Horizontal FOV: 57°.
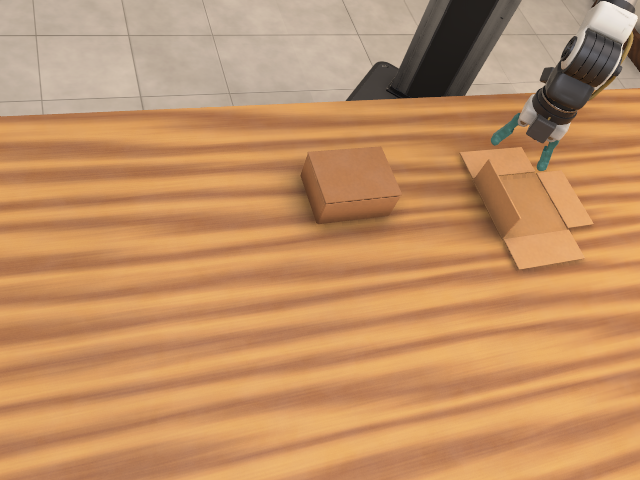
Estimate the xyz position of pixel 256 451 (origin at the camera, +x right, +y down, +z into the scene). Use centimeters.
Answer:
(-7.8, 26.0, 73.1)

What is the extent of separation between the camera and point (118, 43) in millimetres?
2084

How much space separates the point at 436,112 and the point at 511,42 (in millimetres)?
1759

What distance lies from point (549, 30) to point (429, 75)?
1.319m

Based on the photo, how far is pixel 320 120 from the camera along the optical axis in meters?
1.060

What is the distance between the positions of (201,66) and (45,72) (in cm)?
51.1

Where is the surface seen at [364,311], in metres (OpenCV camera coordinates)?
(0.065, 0.105, 0.872)

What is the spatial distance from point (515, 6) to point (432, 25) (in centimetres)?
23.8

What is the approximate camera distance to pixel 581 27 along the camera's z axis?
2.808 feet

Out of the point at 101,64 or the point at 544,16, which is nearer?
the point at 101,64

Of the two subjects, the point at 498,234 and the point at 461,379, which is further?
the point at 498,234

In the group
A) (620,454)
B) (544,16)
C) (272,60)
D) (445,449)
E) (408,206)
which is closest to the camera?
(445,449)

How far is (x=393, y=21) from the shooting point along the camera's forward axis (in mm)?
2533

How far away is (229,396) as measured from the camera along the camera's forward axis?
75.9 centimetres

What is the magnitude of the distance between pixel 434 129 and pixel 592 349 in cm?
47.2

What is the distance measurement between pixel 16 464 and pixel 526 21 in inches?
109.86

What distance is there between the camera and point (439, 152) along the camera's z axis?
108.8cm

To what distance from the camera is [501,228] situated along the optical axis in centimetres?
100.6

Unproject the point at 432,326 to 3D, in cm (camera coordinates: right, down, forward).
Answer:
(16.8, 12.9, 88.6)

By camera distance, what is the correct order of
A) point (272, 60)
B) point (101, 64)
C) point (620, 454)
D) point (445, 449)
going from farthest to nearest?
point (272, 60), point (101, 64), point (620, 454), point (445, 449)

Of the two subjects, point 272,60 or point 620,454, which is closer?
point 620,454

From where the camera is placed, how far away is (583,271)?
101.6 centimetres

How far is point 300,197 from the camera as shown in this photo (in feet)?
3.139
